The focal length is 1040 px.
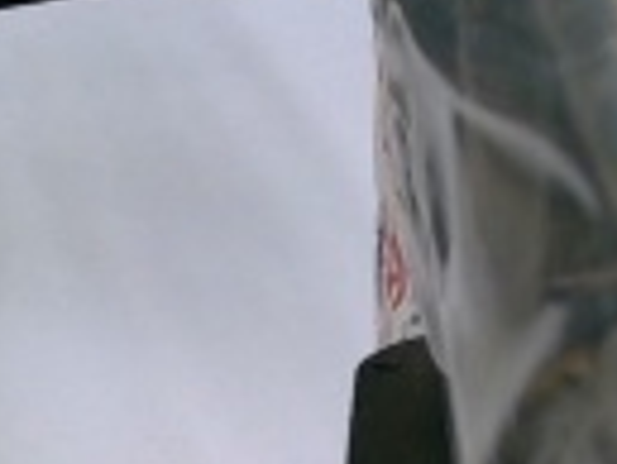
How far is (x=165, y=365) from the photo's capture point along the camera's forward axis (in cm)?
46.2

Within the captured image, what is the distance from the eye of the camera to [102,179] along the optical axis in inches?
21.88

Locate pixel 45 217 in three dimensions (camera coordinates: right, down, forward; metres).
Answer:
(-0.128, -0.005, 0.537)

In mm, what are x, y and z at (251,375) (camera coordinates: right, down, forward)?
(-24, 63, 455)

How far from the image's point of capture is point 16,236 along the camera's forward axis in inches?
20.77

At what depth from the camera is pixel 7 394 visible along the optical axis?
1.493 ft

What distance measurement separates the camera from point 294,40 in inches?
25.39

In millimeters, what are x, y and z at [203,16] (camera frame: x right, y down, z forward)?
(-61, -129, 666)

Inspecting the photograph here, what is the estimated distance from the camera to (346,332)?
18.59 inches

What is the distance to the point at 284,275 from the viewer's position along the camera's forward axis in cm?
50.1

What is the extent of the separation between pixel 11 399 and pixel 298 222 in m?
0.161

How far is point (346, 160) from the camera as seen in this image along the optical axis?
0.560m

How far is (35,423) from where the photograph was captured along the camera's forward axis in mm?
443
